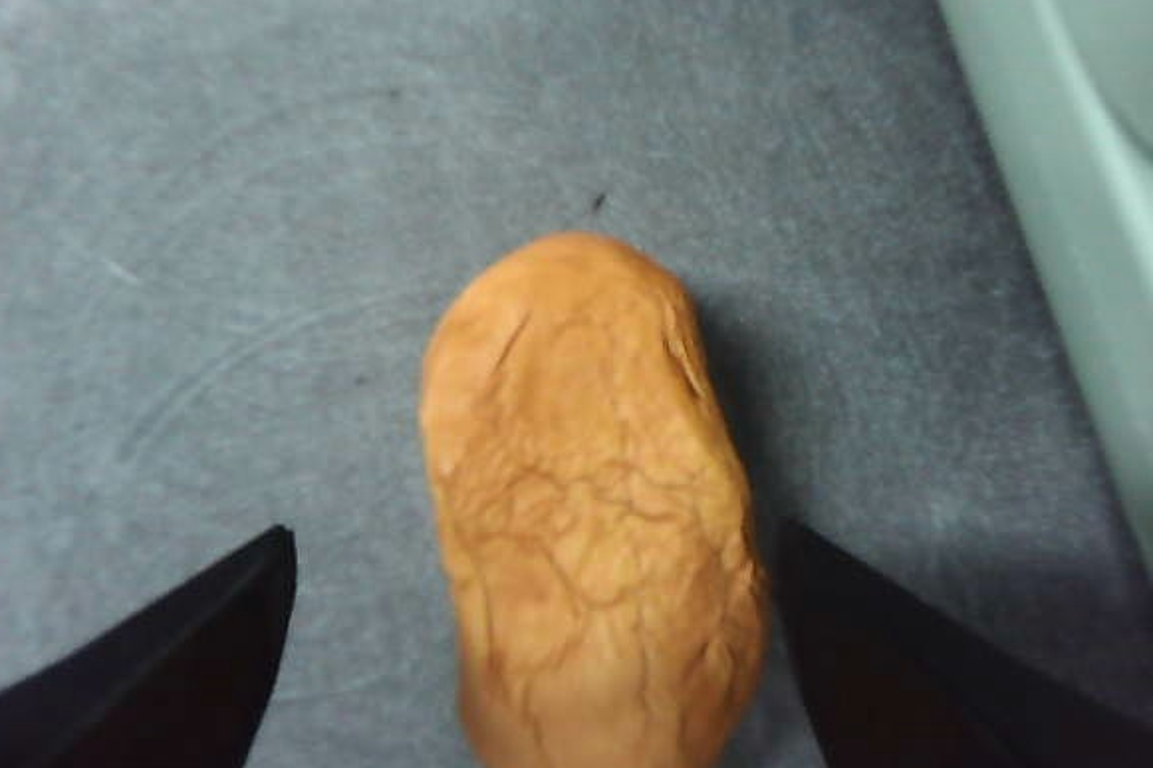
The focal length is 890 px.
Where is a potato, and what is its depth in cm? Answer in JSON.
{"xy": [588, 520], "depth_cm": 12.6}
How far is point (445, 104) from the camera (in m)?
0.192
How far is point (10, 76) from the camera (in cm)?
20.2
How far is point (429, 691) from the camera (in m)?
0.167
